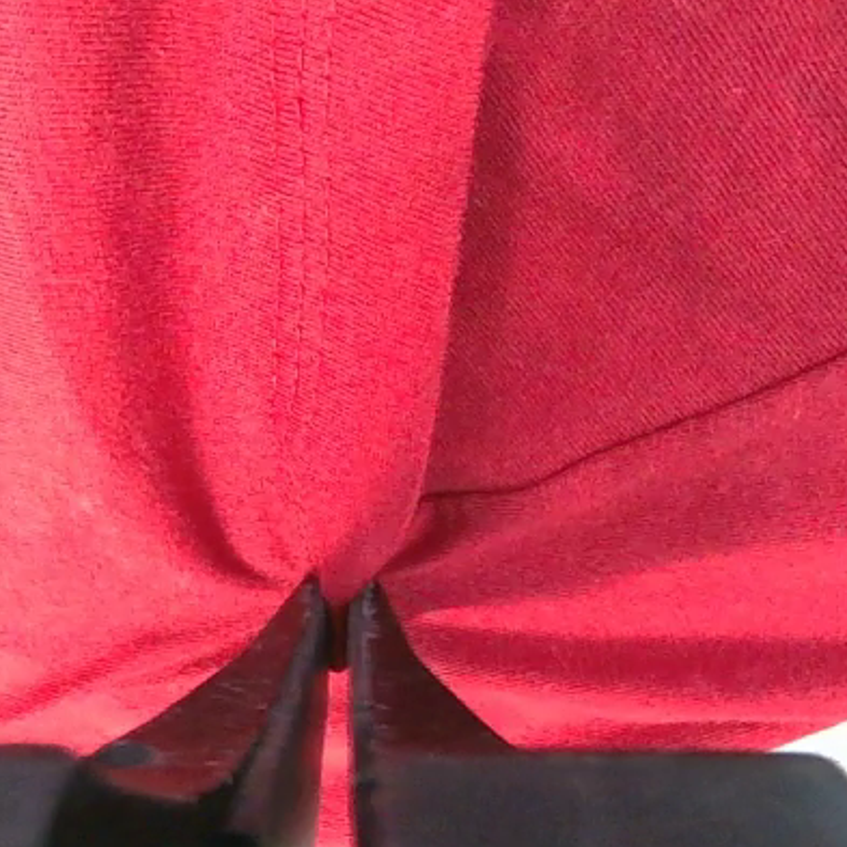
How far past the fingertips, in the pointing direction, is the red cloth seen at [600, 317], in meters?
0.015 m
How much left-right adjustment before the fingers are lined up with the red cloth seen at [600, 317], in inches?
right by 1.5 in
